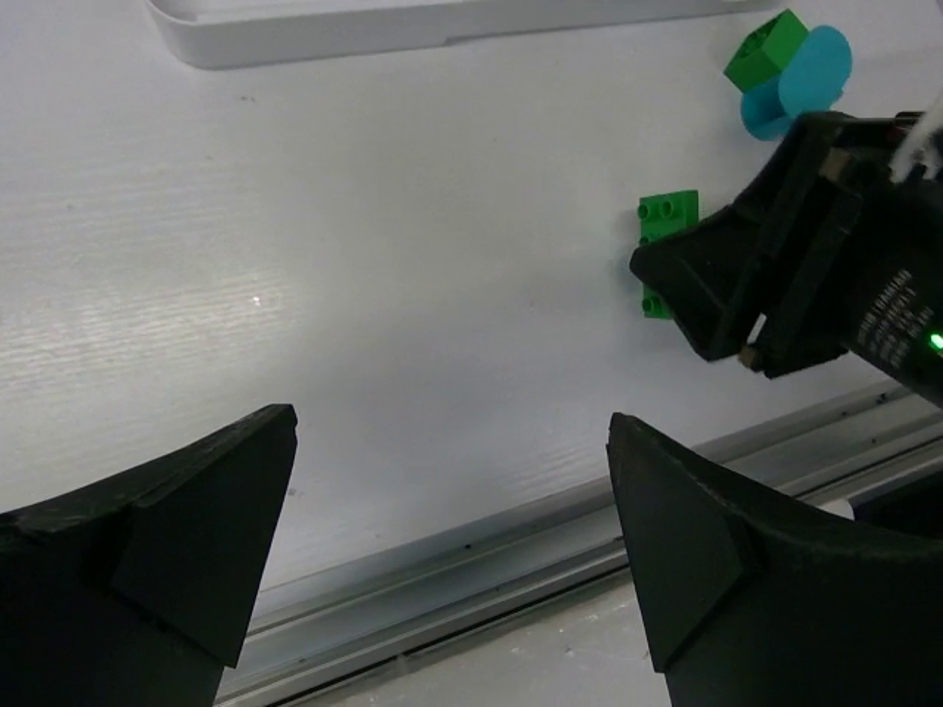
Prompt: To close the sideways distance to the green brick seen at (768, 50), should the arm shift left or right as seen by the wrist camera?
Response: Right.

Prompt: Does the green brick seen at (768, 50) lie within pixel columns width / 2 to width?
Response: Yes.

